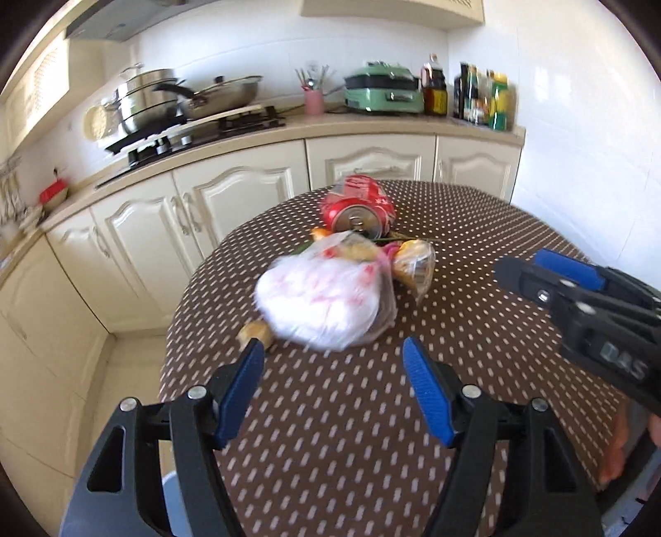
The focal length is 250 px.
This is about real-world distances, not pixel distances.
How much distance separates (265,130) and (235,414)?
0.696 metres

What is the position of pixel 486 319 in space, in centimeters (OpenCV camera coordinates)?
(13.6, 3.9, 19.3)

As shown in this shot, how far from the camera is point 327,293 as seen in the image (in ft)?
0.567

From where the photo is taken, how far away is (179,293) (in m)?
0.852

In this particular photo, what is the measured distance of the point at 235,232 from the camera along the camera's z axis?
334mm

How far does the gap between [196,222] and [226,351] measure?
2.095 feet

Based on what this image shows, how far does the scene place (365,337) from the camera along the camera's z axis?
0.599 feet

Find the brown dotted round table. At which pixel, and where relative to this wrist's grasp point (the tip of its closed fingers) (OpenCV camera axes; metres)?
(475, 231), offset (0.192, -0.093, 0.170)

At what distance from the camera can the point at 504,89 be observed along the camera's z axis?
0.544m

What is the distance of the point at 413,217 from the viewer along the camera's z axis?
332 millimetres

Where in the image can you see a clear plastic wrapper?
(415, 264)

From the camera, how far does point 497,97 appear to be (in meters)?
0.573

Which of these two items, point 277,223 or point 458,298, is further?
point 277,223

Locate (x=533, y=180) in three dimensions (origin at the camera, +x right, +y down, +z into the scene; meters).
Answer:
(0.727, -0.342, 0.664)

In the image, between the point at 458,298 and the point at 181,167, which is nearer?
the point at 458,298

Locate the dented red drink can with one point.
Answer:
[359, 206]

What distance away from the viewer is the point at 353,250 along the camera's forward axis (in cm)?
20.1

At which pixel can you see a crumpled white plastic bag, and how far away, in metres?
(326,297), 0.172 metres

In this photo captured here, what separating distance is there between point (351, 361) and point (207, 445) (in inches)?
5.28

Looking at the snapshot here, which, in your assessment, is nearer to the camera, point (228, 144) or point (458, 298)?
point (458, 298)

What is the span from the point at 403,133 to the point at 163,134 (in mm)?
742
